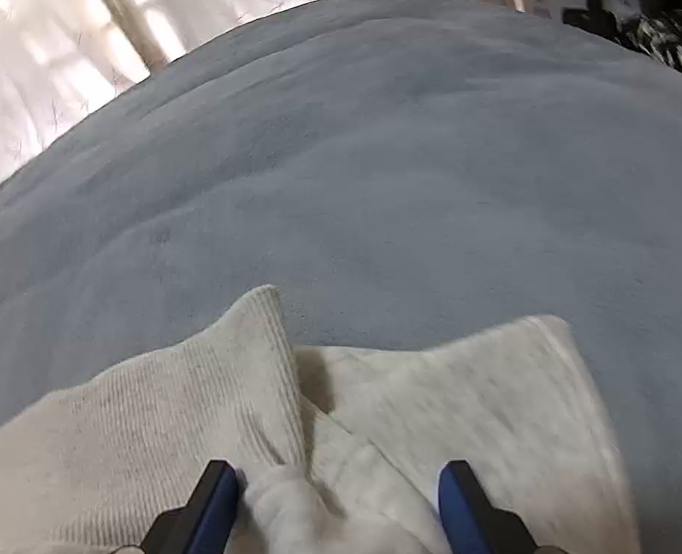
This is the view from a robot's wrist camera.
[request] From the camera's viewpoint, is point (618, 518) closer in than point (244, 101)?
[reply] yep
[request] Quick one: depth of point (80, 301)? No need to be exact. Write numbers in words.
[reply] twenty-eight centimetres
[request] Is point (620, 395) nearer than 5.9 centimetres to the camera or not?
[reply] nope
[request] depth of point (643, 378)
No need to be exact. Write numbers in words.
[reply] twelve centimetres
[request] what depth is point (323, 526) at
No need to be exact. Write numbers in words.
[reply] ten centimetres
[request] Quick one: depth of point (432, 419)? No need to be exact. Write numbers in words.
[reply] twelve centimetres
